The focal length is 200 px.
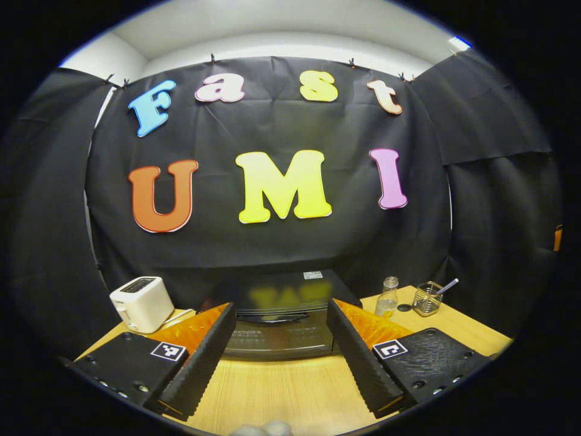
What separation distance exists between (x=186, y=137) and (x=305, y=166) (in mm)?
493

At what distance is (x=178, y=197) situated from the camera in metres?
0.60

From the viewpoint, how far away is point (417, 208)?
28.78 inches

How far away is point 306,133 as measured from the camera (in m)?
0.71

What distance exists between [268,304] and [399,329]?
283 millimetres

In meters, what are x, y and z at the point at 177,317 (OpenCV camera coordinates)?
(-0.374, 0.375, 0.484)

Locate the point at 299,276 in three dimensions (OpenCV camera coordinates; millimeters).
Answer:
(24, 164, 460)

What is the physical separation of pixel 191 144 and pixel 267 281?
2.057 feet

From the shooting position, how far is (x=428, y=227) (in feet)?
2.39

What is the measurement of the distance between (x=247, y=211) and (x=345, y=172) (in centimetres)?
41.1

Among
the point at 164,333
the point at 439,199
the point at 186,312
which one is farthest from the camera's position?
the point at 439,199

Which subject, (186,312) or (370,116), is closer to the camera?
(186,312)

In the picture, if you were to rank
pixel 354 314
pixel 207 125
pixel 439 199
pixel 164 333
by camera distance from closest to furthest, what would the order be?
pixel 164 333
pixel 354 314
pixel 207 125
pixel 439 199

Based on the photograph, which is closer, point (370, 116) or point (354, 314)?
point (354, 314)

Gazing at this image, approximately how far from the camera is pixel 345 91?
0.73 metres

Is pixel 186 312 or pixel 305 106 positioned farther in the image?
pixel 305 106

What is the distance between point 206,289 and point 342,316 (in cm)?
61.1

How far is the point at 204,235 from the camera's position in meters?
0.61

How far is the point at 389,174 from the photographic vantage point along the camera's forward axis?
0.70 meters

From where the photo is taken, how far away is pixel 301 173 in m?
0.70

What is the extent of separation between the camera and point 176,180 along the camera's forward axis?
60.8 cm

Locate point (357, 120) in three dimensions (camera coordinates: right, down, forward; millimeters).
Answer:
(296, -484, 709)

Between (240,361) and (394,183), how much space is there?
33.78 inches
